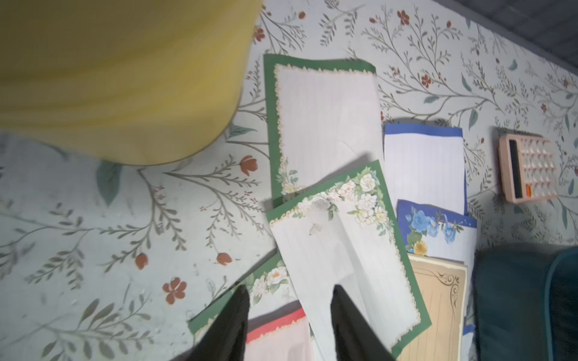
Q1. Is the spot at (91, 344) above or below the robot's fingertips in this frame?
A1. below

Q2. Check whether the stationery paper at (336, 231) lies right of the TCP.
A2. yes

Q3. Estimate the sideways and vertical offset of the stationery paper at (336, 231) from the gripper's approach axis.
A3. right by 45 mm, then down by 40 mm

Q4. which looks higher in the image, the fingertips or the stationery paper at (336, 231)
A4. the stationery paper at (336, 231)

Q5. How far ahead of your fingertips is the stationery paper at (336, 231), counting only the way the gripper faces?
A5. ~90 mm

